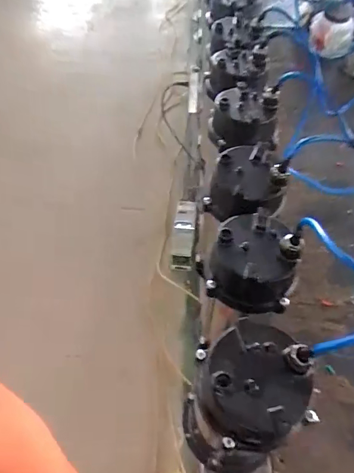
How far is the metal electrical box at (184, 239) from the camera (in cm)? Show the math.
Opposite edges: (186, 201), (179, 269)
Real size ≈ 30.2 cm
Size in pixels = √((186 - 179)² + (269 - 201)²) = 68 px
Focal length ≈ 390 px
Distance from the camera = focal length · real size / size in pixels = 390 · 30.2 / 68 = 173.2 cm
